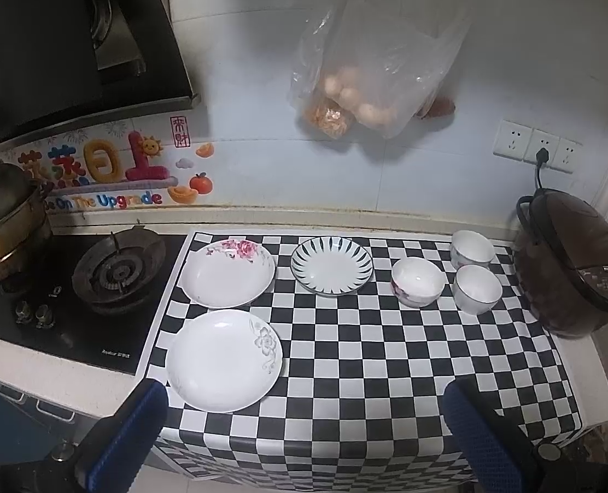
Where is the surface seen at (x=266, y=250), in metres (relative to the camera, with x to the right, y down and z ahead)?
(-0.089, 0.010, 0.789)

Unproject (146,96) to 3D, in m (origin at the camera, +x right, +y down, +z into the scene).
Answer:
(-0.322, -0.319, 0.596)

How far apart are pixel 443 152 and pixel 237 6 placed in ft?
1.852

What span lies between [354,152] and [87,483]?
30.91 inches

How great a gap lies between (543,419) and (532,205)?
0.479 meters

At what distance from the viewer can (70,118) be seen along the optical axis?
0.614 meters

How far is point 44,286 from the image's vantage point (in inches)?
28.30

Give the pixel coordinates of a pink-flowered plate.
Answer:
(227,273)

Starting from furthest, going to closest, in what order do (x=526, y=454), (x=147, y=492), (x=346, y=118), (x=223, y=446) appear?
1. (x=147, y=492)
2. (x=346, y=118)
3. (x=223, y=446)
4. (x=526, y=454)

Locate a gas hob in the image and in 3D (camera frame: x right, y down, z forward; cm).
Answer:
(115,275), at (-45.9, 6.1, 72.7)

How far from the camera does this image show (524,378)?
54.0 cm

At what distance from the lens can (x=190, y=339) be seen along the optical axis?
61.4 centimetres

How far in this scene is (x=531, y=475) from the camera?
5.5 cm

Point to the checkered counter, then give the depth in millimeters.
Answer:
[356, 358], 597 millimeters

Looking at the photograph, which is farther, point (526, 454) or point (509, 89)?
point (509, 89)

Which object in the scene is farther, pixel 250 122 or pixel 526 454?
pixel 250 122

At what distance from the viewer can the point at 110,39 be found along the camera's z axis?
48.7 centimetres

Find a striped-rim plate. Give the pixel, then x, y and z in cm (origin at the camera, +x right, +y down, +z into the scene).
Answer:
[332,265], at (6.7, 4.3, 78.1)

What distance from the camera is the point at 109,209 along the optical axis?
912 millimetres

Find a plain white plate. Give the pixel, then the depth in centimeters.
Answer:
[224, 358], 59.2 centimeters

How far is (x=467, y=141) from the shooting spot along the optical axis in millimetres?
708

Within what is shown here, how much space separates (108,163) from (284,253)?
558 mm

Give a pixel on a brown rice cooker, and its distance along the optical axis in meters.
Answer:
(573, 265), 0.505 meters
